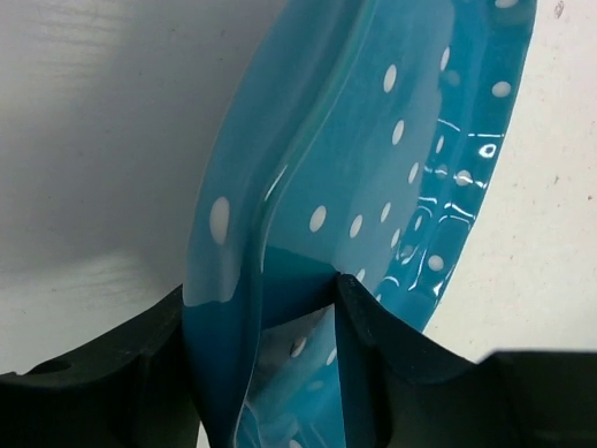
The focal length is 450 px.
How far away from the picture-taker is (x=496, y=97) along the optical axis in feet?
0.648

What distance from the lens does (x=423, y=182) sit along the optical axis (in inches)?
7.98

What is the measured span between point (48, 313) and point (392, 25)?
149 mm

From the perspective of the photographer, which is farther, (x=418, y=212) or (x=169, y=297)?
(x=418, y=212)

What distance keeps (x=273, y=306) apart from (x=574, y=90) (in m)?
0.242

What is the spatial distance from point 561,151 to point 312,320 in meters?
0.223

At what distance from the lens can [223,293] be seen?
0.291 ft

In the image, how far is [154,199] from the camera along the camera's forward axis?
0.523 ft

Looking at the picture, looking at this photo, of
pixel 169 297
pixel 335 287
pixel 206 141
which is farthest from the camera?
pixel 206 141

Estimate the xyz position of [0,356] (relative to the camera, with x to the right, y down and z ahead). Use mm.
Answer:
(-102, 45, 150)

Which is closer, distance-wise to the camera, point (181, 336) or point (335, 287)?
point (181, 336)

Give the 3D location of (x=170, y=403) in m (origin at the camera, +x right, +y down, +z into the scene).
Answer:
(-0.027, 0.037, 0.092)

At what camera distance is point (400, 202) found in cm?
18.7

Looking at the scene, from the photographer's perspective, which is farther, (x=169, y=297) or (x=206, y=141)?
(x=206, y=141)

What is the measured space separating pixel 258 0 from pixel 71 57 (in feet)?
0.210

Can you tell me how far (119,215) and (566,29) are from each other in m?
0.244

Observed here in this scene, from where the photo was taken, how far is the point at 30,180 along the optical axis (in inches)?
5.40

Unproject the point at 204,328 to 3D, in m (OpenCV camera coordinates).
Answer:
(-0.020, 0.022, 0.092)

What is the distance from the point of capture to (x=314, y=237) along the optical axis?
132 millimetres

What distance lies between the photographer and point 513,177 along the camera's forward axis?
0.864 ft

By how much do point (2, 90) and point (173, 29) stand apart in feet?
0.175

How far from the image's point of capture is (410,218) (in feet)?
0.664

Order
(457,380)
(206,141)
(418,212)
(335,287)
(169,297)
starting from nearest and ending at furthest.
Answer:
(457,380) → (169,297) → (335,287) → (206,141) → (418,212)
